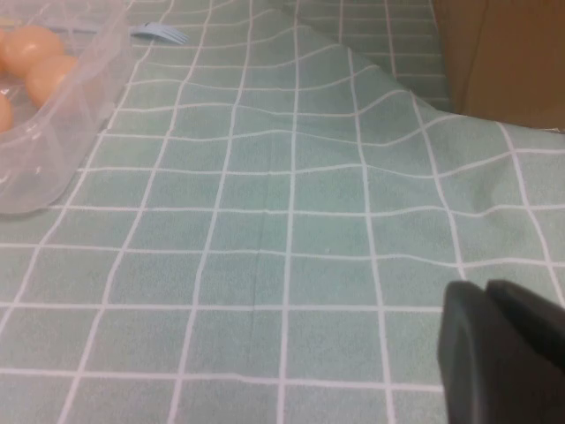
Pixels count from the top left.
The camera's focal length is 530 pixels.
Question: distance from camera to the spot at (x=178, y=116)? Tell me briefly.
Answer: 41.2 centimetres from the camera.

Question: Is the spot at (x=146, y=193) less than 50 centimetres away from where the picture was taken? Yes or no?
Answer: Yes

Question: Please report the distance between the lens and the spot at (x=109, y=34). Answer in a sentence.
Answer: The depth is 38.8 centimetres.

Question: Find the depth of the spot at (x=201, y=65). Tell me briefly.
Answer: Maybe 47.1 centimetres.

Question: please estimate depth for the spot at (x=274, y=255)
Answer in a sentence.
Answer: The spot at (x=274, y=255) sits about 30.0 centimetres away.

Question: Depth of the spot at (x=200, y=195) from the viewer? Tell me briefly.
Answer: 34.2 centimetres, roughly.

